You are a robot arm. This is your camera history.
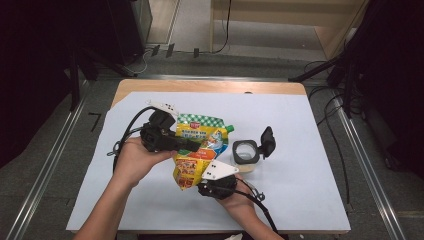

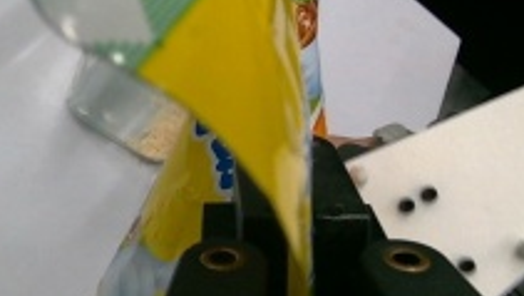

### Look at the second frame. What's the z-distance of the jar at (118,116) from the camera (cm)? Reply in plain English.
The photo places the jar at (118,116) at a depth of 31.2 cm.

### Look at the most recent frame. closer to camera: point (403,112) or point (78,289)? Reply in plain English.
Between point (403,112) and point (78,289), the one closer to the camera is point (78,289).

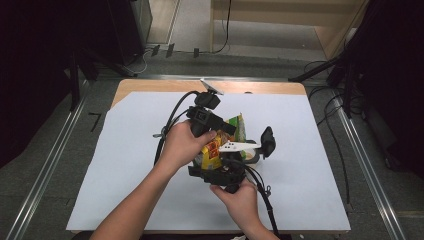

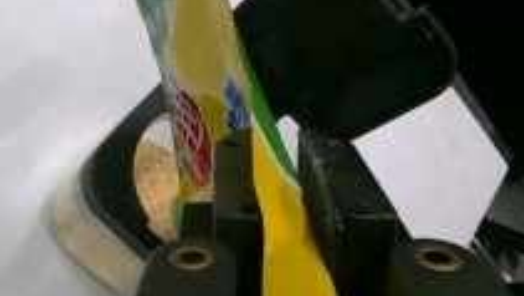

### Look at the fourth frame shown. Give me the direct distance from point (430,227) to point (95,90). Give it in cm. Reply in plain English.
As the crow flies, point (430,227) to point (95,90) is 26.0 cm.

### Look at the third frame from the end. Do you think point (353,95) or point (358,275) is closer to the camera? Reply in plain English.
Comparing point (353,95) with point (358,275), the nearer to the camera is point (358,275).

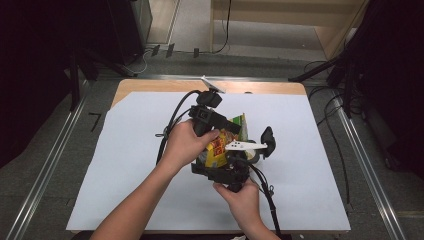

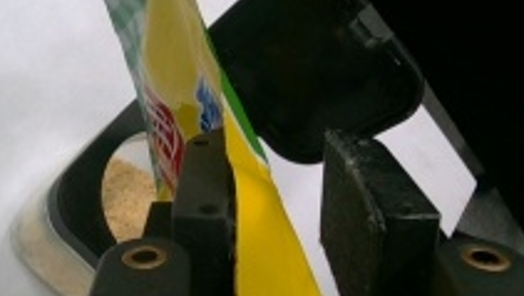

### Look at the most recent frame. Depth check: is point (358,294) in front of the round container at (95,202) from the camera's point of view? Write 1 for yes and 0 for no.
1

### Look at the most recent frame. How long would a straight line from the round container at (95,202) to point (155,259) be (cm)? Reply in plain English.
The vector from the round container at (95,202) to point (155,259) has a length of 12.5 cm.

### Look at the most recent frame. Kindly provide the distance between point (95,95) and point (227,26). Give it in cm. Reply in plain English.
The distance from point (95,95) to point (227,26) is 11.4 cm.

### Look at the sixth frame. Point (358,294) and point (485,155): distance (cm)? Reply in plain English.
Between point (358,294) and point (485,155), the distance is 134.5 cm.

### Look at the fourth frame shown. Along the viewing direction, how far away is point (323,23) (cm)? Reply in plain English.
The z-distance from the camera to point (323,23) is 20.5 cm.

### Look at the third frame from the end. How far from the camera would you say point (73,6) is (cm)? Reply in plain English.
Along the camera's viewing axis, point (73,6) is 29.1 cm out.

